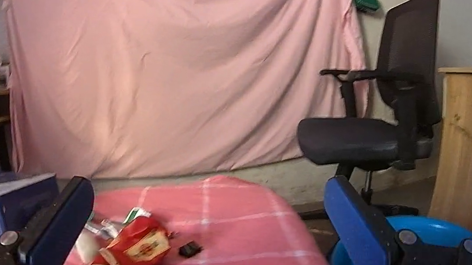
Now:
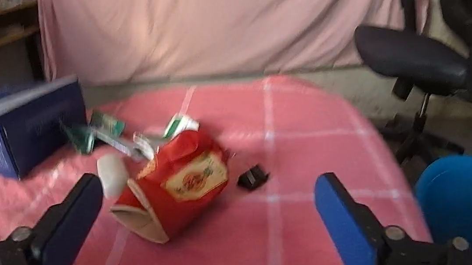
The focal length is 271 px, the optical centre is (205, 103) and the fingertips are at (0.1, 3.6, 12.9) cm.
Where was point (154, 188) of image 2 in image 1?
[118, 253]
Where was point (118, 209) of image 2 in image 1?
out of view
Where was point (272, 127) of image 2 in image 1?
[207, 215]
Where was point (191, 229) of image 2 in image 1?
out of view
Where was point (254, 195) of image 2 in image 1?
[189, 260]
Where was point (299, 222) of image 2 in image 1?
out of view
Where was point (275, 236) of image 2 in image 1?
out of view
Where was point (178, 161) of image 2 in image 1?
[134, 236]
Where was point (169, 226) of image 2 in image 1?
out of view
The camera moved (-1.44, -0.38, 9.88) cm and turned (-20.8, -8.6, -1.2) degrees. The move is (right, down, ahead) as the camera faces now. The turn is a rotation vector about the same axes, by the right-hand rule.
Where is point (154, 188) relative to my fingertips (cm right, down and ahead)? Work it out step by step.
In image 1: (118, 253)
Lens distortion: too large to triangulate
Estimated depth ≈ 17.6 cm
Right of the camera ≈ -3.5 cm
Down from the camera ≈ 5.8 cm
Offset = (right, down, depth) - fingertips = (-3.5, 5.8, 17.6) - (0.1, 3.6, 12.9) = (-3.6, 2.2, 4.7) cm
Would the fingertips close on that exact spot? no
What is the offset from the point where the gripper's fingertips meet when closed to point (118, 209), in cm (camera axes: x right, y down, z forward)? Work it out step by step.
In image 1: out of view, so can't triangulate
Estimated depth ≈ 17.3 cm
Right of the camera ≈ -6.1 cm
Down from the camera ≈ 7.4 cm
Offset = (right, down, depth) - fingertips = (-6.1, 7.4, 17.3) - (0.1, 3.6, 12.9) = (-6.2, 3.8, 4.4) cm
Would the fingertips close on that exact spot? no
